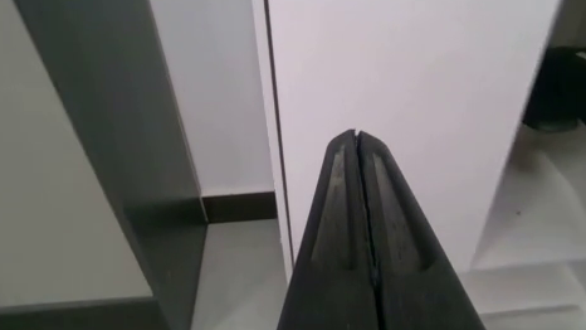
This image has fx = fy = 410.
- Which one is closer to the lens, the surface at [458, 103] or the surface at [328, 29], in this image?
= surface at [328, 29]
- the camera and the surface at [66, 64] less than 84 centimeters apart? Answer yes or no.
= yes
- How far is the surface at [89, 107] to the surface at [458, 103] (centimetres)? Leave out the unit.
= 34.5
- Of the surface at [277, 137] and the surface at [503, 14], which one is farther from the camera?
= surface at [277, 137]
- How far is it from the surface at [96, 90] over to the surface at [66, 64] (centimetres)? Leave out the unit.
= 4.9
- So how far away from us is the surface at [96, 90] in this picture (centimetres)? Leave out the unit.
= 41.4
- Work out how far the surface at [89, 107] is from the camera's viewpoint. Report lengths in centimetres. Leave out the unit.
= 40.2
